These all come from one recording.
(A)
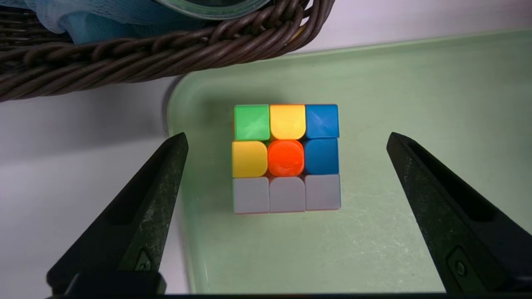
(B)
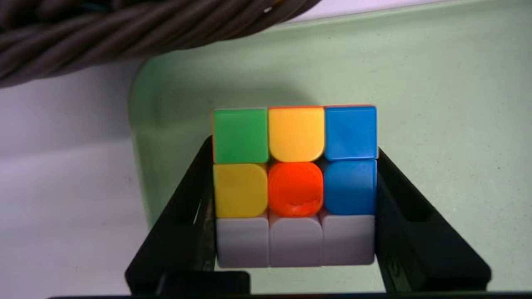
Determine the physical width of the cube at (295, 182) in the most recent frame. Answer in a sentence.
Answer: My estimate is 1.8 cm.
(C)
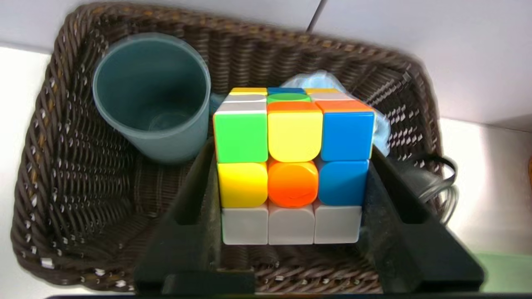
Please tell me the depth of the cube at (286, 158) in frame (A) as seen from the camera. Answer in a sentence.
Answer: I'd estimate 13.9 cm.
